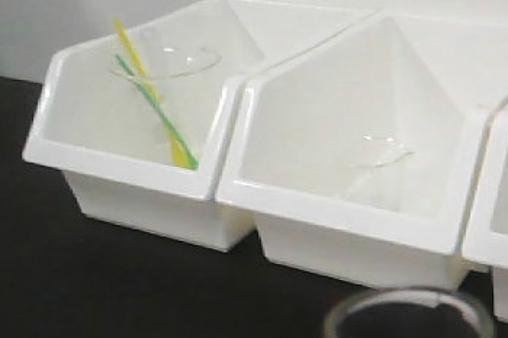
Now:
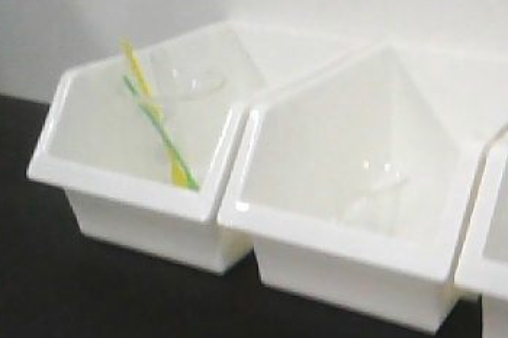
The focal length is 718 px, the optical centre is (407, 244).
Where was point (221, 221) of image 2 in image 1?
[220, 199]
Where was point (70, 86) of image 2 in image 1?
[61, 67]
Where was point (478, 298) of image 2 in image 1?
[488, 270]
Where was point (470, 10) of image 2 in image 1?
out of view
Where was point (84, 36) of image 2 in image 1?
[78, 16]
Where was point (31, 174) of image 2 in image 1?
[26, 157]
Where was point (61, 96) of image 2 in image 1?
[53, 78]
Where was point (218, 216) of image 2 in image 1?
[217, 195]
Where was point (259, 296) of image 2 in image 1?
[263, 272]
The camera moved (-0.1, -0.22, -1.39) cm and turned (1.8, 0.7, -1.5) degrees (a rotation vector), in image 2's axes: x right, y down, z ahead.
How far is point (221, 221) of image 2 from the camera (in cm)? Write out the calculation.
Same point in image 1: (220, 199)
Lens distortion: small
With the camera's turn undone = (220, 199) rotated by (-1.8, -0.7, 1.5) degrees = (212, 216)
Shift in x = 212 − 221 = -9 px, too small to triangulate
Estimated depth ≈ 44.2 cm
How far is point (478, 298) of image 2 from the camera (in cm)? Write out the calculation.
Same point in image 1: (488, 270)
Lens distortion: small
With the camera's turn undone = (488, 270) rotated by (-1.8, -0.7, 1.5) degrees = (478, 295)
Shift in y = 295 − 298 = -3 px, too small to triangulate
Estimated depth ≈ 47.0 cm
